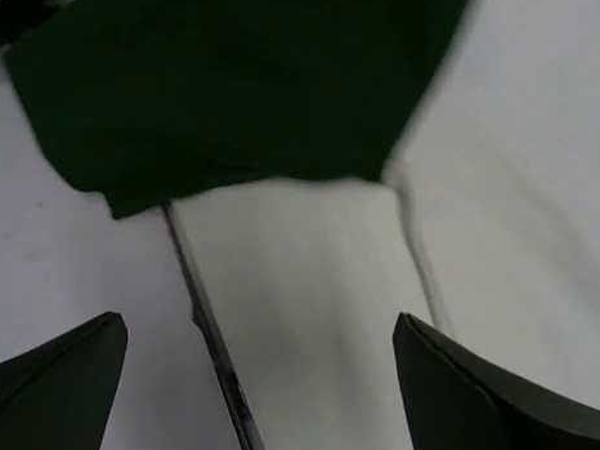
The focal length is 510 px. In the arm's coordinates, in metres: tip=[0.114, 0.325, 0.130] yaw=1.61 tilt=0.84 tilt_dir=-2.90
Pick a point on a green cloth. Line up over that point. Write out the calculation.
Green cloth: pixel (204, 71)
Spot straight below the gripper: (317, 287)
Offset right in the picture ~ -0.054 m
Offset up in the picture ~ 0.105 m
Picture right, in the arm's axes = (cos(yaw), sin(yaw)) = (cos(1.61), sin(1.61)) = (-0.039, 0.999)
Picture up, in the arm's axes = (-sin(yaw), cos(yaw)) = (-0.999, -0.039)
Move = offset right * picture right + offset up * picture up = -0.054 * (-0.039, 0.999) + 0.105 * (-0.999, -0.039) = (-0.103, -0.058) m
Goal = tip + move = (0.114, 0.325) + (-0.103, -0.058) = (0.011, 0.267) m
Distance to move = sqrt((-0.103)**2 + (-0.058)**2) = 0.118 m
Already lined up (within 0.02 m)? 0.118 >= 0.02, so no
